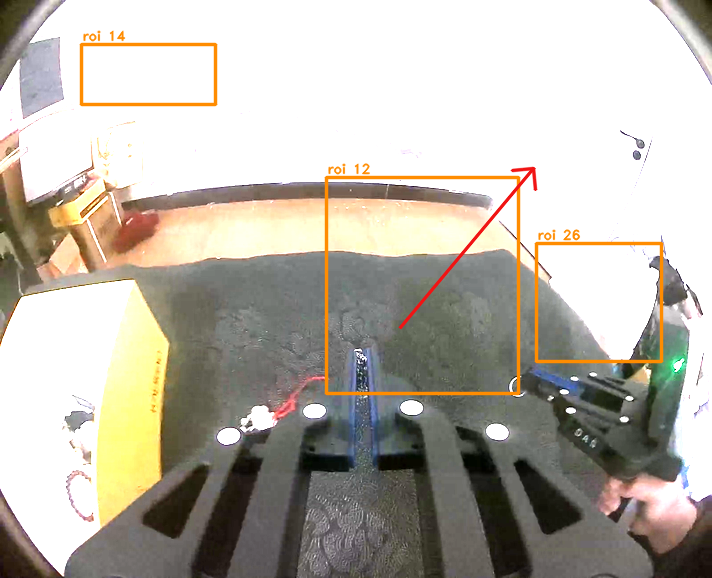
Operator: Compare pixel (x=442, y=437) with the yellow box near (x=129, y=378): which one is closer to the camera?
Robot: pixel (x=442, y=437)
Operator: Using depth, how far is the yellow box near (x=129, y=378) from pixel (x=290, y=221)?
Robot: 49.0 inches
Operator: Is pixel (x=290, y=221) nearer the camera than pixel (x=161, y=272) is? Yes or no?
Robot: no
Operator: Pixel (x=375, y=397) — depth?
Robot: 3.3 inches
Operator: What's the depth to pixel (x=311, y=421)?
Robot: 2.9 inches
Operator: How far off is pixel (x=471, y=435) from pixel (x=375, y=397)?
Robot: 1.3 inches
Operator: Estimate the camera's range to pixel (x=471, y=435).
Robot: 2.7 inches
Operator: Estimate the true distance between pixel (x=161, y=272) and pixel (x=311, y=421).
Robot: 16.5 inches
